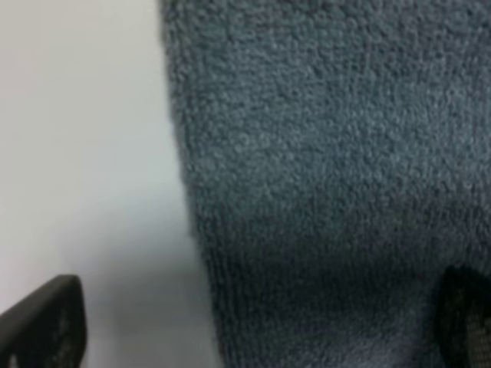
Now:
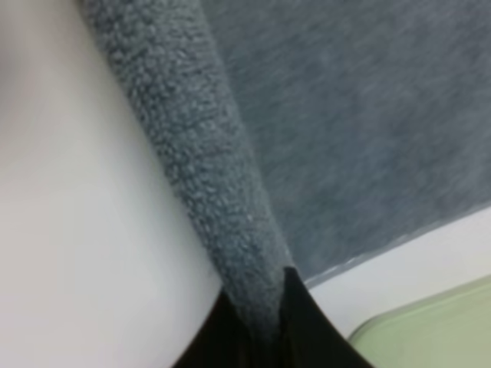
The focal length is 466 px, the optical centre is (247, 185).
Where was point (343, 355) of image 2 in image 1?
on the gripper
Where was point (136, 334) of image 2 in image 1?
out of view
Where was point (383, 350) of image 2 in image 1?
out of view
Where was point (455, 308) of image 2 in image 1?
out of view
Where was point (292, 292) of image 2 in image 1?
on the gripper
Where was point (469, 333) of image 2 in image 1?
out of view
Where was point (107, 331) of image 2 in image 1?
out of view
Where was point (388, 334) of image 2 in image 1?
out of view
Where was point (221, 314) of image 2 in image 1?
on the gripper
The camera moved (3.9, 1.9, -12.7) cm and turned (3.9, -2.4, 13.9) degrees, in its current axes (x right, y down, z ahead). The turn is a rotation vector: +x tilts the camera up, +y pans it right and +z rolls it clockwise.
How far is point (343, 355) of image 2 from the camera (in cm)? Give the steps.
Match in image 1: it moves with the camera, so can't triangulate
Estimated depth ~ 7.9 cm
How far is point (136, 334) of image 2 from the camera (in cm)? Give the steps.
Match in image 1: out of view, so can't triangulate
Estimated depth ~ 26.0 cm
